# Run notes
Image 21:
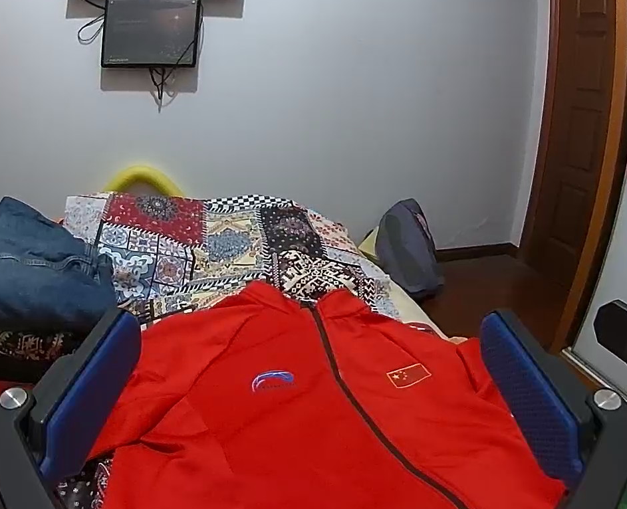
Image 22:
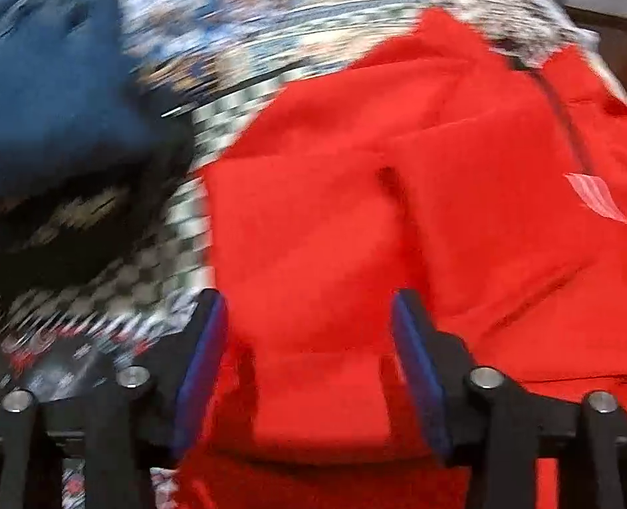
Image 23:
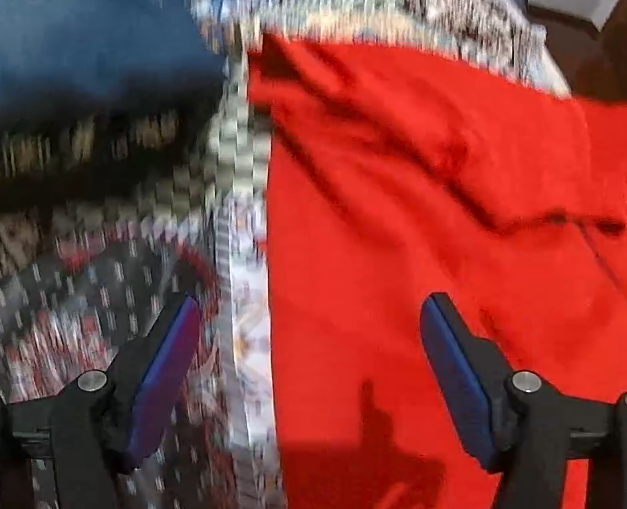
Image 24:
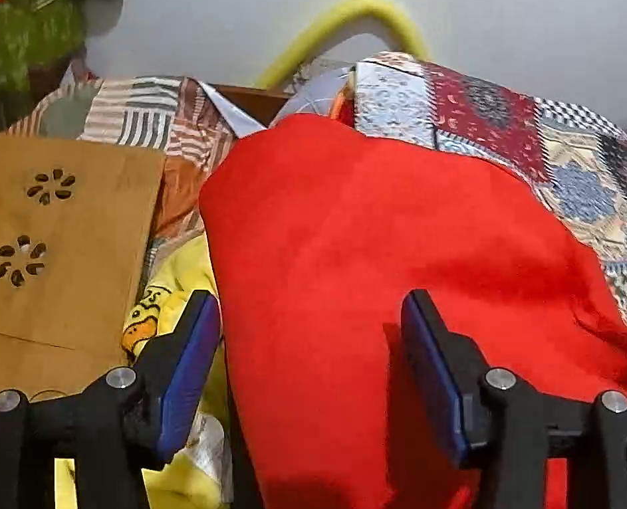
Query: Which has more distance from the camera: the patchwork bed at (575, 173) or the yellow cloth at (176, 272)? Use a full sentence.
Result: When the yellow cloth at (176, 272) and the patchwork bed at (575, 173) are compared by camera distance, the farther is the patchwork bed.
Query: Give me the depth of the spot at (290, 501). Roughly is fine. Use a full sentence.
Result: In camera coordinates, the spot at (290, 501) has a depth of 10 centimetres.
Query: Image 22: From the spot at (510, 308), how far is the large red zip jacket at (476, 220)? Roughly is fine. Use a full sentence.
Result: The direct distance between the spot at (510, 308) and the large red zip jacket at (476, 220) works out to 5 centimetres.
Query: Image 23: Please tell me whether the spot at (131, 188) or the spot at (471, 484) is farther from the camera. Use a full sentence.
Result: Checking the spot at (131, 188) against the spot at (471, 484), the farther from the camera turns out to be the spot at (131, 188).
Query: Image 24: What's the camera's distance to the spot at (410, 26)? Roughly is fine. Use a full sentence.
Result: In camera coordinates, the spot at (410, 26) has a depth of 110 centimetres.
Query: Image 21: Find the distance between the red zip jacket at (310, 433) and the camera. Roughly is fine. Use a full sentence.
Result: The depth of the red zip jacket at (310, 433) is 41 centimetres.
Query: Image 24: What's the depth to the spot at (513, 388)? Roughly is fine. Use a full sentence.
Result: The spot at (513, 388) is at a depth of 7 centimetres.
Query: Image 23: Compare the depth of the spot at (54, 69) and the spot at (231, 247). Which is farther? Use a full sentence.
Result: Comparing the spot at (231, 247) and the spot at (54, 69), the more distant object is the spot at (231, 247).
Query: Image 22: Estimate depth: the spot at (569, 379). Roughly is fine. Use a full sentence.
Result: The camera sees the spot at (569, 379) at a depth of 15 centimetres.
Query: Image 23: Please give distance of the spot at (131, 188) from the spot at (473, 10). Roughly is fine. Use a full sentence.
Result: The actual distance between the spot at (131, 188) and the spot at (473, 10) is close to 51 centimetres.
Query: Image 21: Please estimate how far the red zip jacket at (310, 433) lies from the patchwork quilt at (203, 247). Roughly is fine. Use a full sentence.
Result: The actual distance between the red zip jacket at (310, 433) and the patchwork quilt at (203, 247) is close to 58 centimetres.
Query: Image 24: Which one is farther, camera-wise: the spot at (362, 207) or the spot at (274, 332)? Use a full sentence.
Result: Comparing the spot at (274, 332) and the spot at (362, 207), the more distant object is the spot at (362, 207).
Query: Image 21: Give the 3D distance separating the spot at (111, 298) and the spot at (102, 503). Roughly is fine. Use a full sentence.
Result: In the real scene, the spot at (111, 298) and the spot at (102, 503) are separated by 26 centimetres, point to point.
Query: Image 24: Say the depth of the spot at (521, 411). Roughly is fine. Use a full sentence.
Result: The distance between the lens and the spot at (521, 411) is 7 centimetres.
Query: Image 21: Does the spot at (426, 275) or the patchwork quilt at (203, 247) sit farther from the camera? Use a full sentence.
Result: Out of the spot at (426, 275) and the patchwork quilt at (203, 247), the one further from the camera is the spot at (426, 275).
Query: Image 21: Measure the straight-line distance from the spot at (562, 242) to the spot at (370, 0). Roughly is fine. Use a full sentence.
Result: As the crow flies, the spot at (562, 242) to the spot at (370, 0) is 154 centimetres.
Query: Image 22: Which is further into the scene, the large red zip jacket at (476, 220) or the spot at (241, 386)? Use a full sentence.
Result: Between the large red zip jacket at (476, 220) and the spot at (241, 386), the greater distance from the camera belongs to the large red zip jacket at (476, 220).
